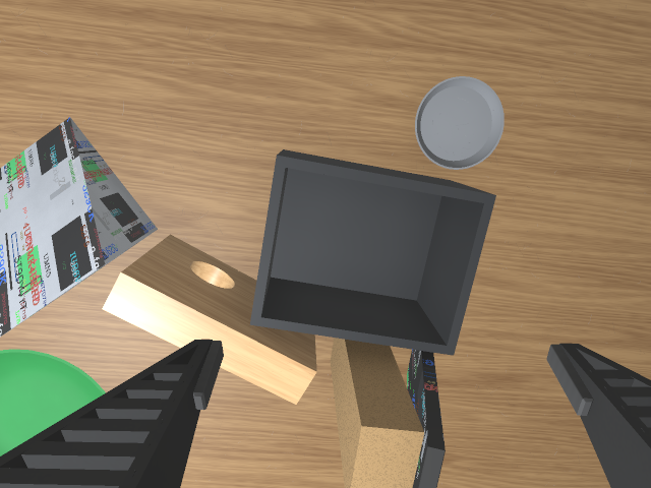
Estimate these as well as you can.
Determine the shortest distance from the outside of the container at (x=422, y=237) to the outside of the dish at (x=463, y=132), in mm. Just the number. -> 10
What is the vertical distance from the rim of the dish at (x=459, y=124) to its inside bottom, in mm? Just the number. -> 9
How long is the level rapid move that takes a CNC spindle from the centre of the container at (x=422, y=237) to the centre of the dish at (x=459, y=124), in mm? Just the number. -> 134
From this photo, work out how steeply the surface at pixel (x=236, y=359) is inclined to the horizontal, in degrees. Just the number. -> 0
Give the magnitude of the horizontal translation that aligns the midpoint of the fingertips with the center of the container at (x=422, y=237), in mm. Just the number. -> 52
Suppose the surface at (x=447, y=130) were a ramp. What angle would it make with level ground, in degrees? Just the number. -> 0
